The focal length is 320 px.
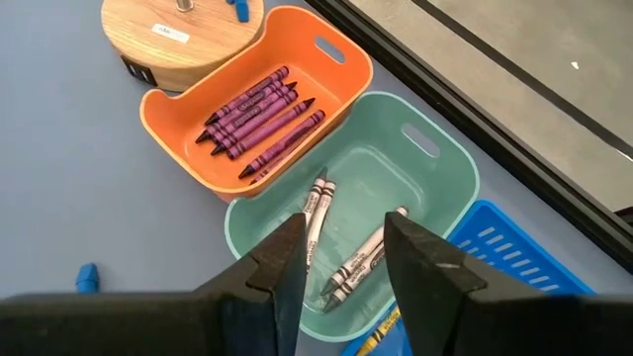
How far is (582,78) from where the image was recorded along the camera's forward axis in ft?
5.128

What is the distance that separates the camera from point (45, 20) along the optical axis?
307 millimetres

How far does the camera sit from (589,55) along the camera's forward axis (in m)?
1.634

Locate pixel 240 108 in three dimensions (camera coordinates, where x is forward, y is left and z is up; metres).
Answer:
(0.273, 0.063, 0.058)

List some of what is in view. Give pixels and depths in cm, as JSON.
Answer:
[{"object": "green bin", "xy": [450, 193], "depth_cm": 23.2}]

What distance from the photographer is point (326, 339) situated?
16.2 cm

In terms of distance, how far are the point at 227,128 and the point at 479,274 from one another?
0.768 ft

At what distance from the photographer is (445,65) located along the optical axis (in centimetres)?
151.6

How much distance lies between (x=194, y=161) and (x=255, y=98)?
7.5cm

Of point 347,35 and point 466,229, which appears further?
point 347,35

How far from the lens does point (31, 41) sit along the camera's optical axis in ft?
0.968

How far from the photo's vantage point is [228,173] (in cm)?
25.6

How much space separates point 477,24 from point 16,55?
1887 millimetres

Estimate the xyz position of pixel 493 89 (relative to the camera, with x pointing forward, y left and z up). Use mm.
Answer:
(1480, -825, 401)

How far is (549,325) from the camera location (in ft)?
0.129

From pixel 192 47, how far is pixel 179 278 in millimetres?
183

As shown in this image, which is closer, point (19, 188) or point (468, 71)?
point (19, 188)

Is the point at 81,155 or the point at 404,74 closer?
the point at 81,155
